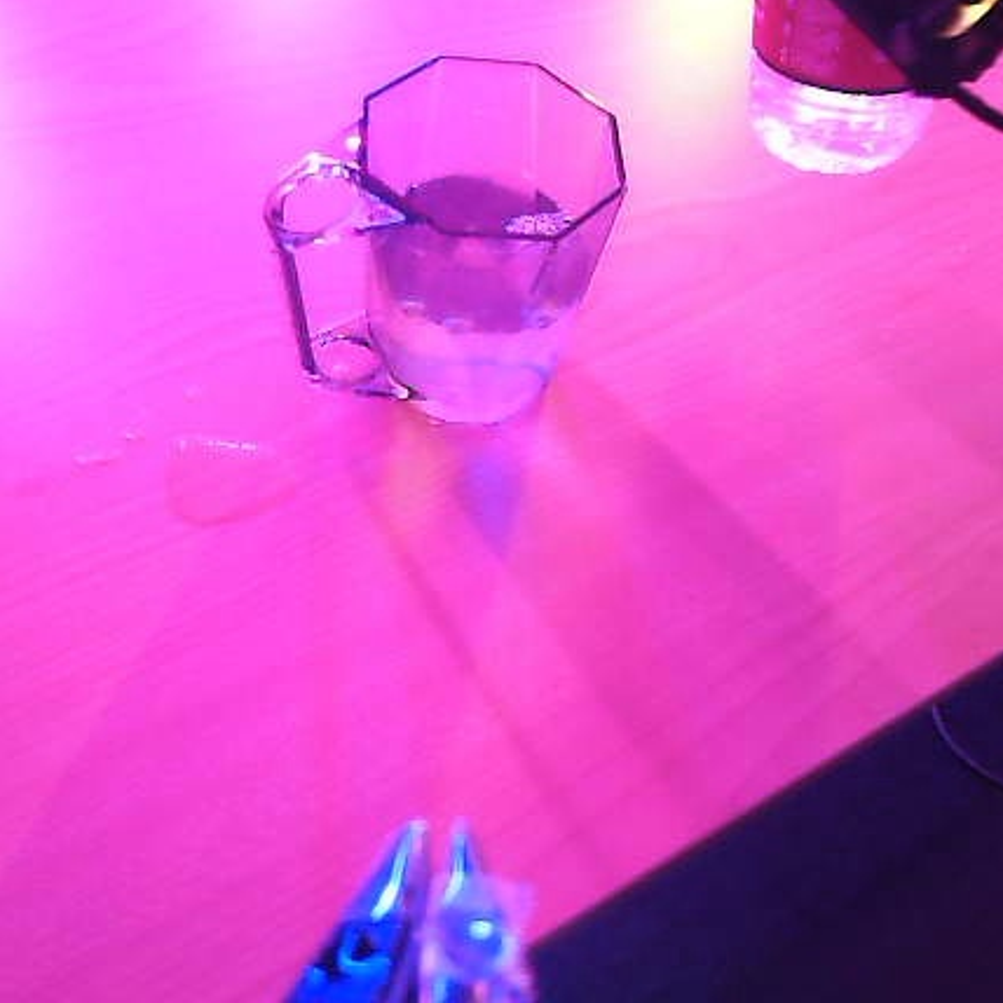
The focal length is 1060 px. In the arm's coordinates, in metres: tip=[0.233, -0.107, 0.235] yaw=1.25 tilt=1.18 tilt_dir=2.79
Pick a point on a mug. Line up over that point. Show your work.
Mug: at (439, 235)
Where the gripper would land: below the picture
Offset right in the picture ≈ -0.013 m
Offset up in the picture ≈ 0.197 m
Picture right, in the arm's axes = (cos(yaw), sin(yaw)) = (cos(1.25), sin(1.25)) = (0.315, 0.949)
Picture up, in the arm's axes = (-sin(yaw), cos(yaw)) = (-0.949, 0.315)
Move = offset right × picture right + offset up × picture up = -0.013 × (0.315, 0.949) + 0.197 × (-0.949, 0.315) = (-0.191, 0.050) m
Target = tip + move = (0.233, -0.107) + (-0.191, 0.050) = (0.042, -0.057) m
Distance to move = √((-0.191)² + 0.050²) = 0.197 m
Lined up already (within 0.02 m)? 0.197 ≥ 0.02, so no
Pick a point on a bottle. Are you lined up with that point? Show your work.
Bottle: at (835, 111)
Where the gripper would land: below the picture
Offset right in the picture ≈ 0.116 m
Offset up in the picture ≈ 0.289 m
Picture right, in the arm's axes = (cos(yaw), sin(yaw)) = (cos(1.25), sin(1.25)) = (0.315, 0.949)
Picture up, in the arm's axes = (-sin(yaw), cos(yaw)) = (-0.949, 0.315)
Move = offset right × picture right + offset up × picture up = 0.116 × (0.315, 0.949) + 0.289 × (-0.949, 0.315) = (-0.238, 0.201) m
Target = tip + move = (0.233, -0.107) + (-0.238, 0.201) = (-0.005, 0.094) m
Distance to move = √((-0.238)² + 0.201²) = 0.312 m
Lined up (within 0.02 m)? 0.312 ≥ 0.02, so no
